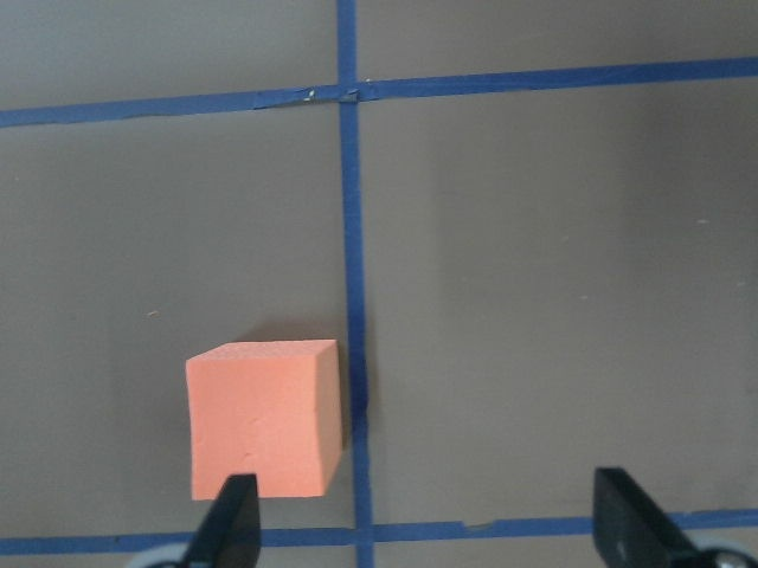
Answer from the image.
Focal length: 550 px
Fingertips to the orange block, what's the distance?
3.9 inches.

